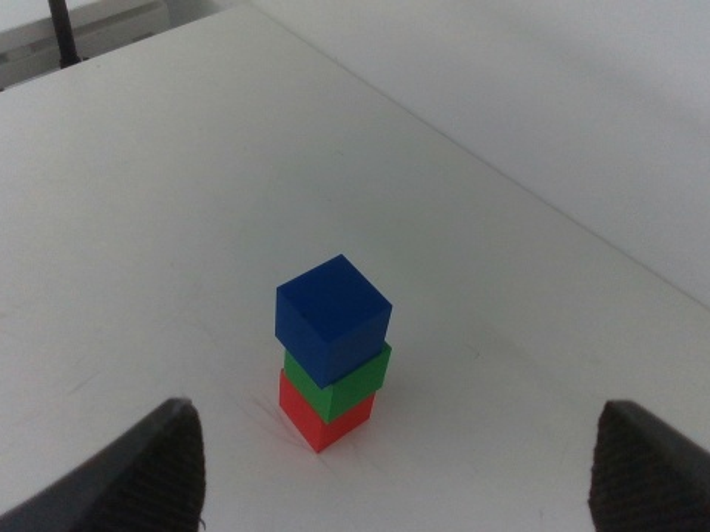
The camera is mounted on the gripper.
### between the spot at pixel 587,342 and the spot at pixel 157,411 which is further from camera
spot at pixel 587,342

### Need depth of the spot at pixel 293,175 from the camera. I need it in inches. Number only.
26.6

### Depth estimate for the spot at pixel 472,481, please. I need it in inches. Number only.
19.1

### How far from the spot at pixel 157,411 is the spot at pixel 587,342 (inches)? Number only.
21.0

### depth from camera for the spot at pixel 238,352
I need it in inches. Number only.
20.8

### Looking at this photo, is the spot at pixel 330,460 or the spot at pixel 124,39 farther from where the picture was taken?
spot at pixel 124,39

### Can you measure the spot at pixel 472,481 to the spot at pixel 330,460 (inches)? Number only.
4.1

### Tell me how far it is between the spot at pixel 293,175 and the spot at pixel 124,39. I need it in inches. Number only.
16.8

